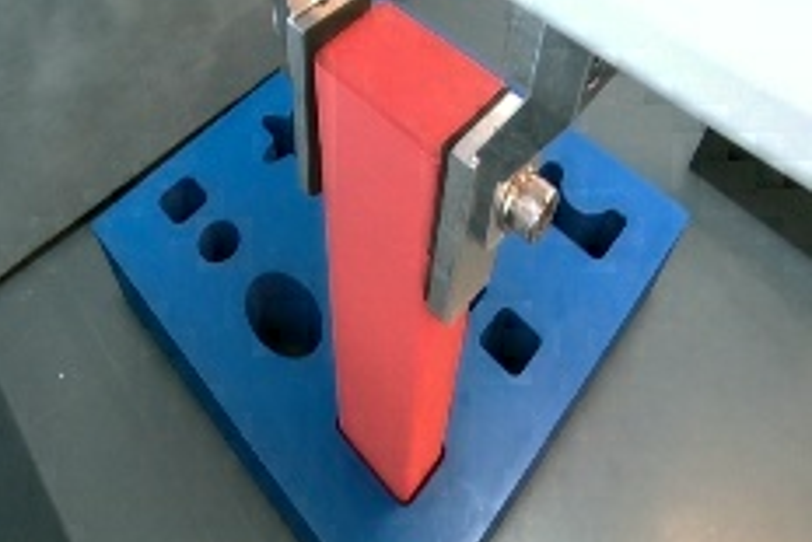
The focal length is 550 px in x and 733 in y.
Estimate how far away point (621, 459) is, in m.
0.28
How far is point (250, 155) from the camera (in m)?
0.32
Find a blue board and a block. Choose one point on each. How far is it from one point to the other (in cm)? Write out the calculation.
Blue board: at (190, 246), depth: about 28.8 cm
Block: at (393, 92), depth: about 12.4 cm
Difference in the image plane: about 9.5 cm
Depth difference = 28.8 - 12.4 = 16.4 cm
Distance = sqrt(difference in the image plane^2 + depth difference^2) = sqrt(9.5^2 + 16.4^2) = 19.0 cm
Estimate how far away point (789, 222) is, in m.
0.34
